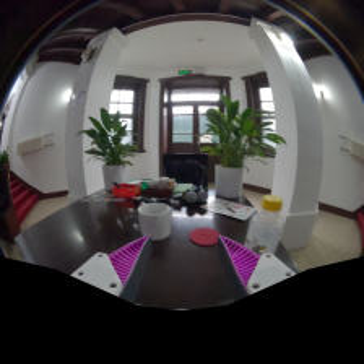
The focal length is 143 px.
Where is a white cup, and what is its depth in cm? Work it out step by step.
Location: (155, 219)
Opposite edges: (138, 222), (171, 222)
Size in the image = 171 - 138 = 33 px
Actual size ~ 8.8 cm
Distance from the camera = focal length * actual size / size in the image = 143 * 8.8 / 33 = 38.1 cm
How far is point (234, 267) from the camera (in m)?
0.088
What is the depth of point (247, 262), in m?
0.092
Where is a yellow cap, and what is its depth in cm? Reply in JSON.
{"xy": [272, 204], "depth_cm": 19.4}
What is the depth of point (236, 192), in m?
0.707
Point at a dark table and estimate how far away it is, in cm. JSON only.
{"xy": [179, 273], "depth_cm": 24.7}
